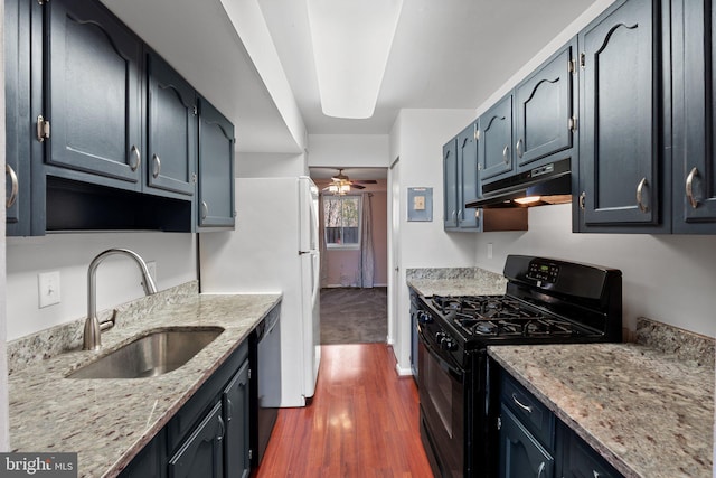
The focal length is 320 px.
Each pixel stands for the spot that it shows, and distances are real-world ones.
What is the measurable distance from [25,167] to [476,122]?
7.61 feet

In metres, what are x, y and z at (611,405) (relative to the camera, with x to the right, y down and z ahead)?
(0.67, 0.44, 0.86)

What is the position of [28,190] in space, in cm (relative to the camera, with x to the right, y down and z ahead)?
(-80, -12, 78)

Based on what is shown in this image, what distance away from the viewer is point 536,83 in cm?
156

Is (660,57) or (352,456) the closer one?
(660,57)

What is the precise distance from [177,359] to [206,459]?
0.59 m

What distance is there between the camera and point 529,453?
1062 millimetres

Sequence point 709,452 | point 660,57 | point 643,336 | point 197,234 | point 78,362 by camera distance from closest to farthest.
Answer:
point 709,452 → point 660,57 → point 78,362 → point 643,336 → point 197,234

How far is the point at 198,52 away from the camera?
4.40 feet

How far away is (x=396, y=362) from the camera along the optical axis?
3.24 m

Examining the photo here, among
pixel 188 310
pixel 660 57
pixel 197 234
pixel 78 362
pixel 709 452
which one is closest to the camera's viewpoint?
pixel 709 452

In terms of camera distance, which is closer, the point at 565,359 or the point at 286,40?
the point at 565,359

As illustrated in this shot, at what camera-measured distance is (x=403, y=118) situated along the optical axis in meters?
3.03

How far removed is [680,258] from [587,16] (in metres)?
1.31

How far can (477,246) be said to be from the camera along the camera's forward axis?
301 cm

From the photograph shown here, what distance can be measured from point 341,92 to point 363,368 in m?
2.53

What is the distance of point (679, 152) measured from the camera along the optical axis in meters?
0.89

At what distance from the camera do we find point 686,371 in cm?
106

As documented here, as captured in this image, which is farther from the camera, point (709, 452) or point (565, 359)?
point (565, 359)

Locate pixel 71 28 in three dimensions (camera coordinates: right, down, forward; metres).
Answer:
(-0.81, -0.59, 0.91)

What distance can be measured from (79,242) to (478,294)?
227 centimetres

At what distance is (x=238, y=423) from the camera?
1524mm

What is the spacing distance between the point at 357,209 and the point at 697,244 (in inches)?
242
